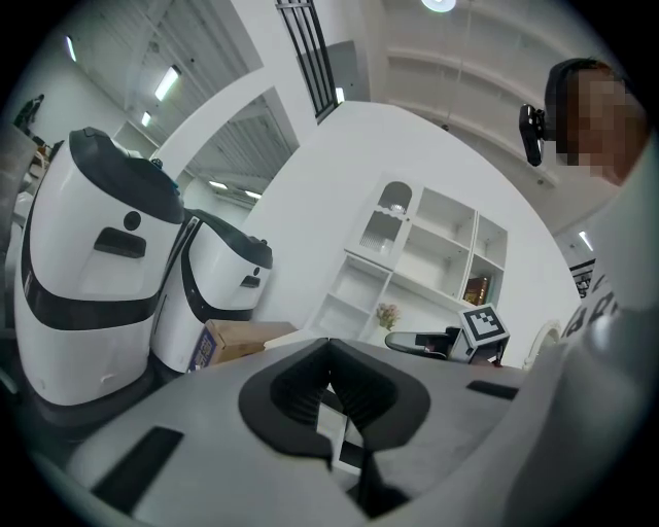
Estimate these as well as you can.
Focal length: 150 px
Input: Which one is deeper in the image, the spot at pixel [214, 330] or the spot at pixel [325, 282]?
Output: spot at pixel [325, 282]
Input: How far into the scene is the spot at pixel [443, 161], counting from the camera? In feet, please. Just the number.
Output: 3.9
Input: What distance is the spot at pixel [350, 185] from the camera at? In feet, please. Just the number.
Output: 4.3
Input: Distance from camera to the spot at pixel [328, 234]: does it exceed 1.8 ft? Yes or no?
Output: yes
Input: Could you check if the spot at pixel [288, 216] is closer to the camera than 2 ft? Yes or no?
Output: no
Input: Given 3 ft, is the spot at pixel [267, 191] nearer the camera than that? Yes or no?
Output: no
